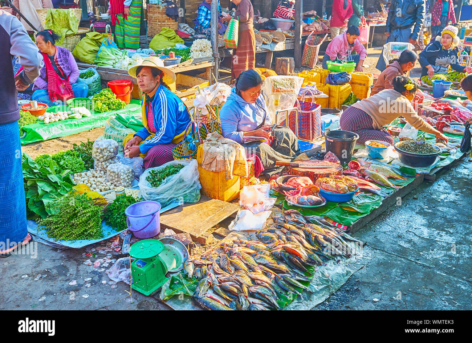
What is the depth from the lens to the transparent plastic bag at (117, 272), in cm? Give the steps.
Edges: (129, 256), (129, 285)
Real span across the line of sight ~ 24.1 cm
Span in pixels = 285 - 256 = 29 px
Focal length ~ 410 px
Distance from the camera = focal length * real span / span in pixels = 410 * 24.1 / 29 = 340.7 cm
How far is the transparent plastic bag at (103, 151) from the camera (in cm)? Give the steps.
Edges: (92, 149), (118, 149)
Real span across the line of sight ~ 31.8 cm
Span in pixels = 118 - 92 = 26 px
Distance from the camera = focal length * real span / span in pixels = 410 * 31.8 / 26 = 501.5 cm
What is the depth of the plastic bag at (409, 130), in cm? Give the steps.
Edges: (411, 125), (400, 140)
Real span across the line of sight ~ 28.6 cm
Span in pixels = sqrt((411 - 400)**2 + (140 - 125)**2) = 19 px
Distance from the camera = focal length * real span / span in pixels = 410 * 28.6 / 19 = 617.2 cm
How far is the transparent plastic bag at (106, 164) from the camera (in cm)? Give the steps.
Edges: (93, 165), (118, 161)
Real span across the line of sight ~ 30.4 cm
Span in pixels = sqrt((118 - 93)**2 + (165 - 161)**2) = 25 px
Distance from the camera = focal length * real span / span in pixels = 410 * 30.4 / 25 = 498.6 cm
